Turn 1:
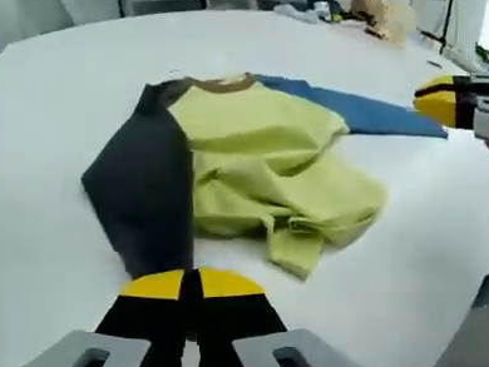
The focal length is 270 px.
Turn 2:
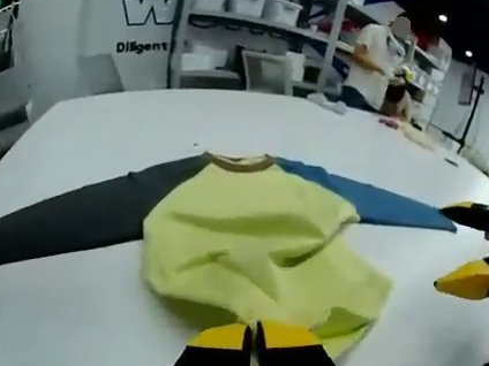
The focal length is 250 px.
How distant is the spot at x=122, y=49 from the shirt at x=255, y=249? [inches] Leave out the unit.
99.1
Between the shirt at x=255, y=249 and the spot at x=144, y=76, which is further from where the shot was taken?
spot at x=144, y=76
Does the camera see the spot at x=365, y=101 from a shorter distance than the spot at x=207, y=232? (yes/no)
No
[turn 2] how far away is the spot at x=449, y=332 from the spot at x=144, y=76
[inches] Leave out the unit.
106.2
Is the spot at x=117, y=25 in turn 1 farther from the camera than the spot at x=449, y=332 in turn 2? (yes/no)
Yes
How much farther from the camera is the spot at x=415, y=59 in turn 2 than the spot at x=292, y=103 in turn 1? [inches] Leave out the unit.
102.7
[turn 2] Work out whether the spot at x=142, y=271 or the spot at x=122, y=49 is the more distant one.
spot at x=122, y=49
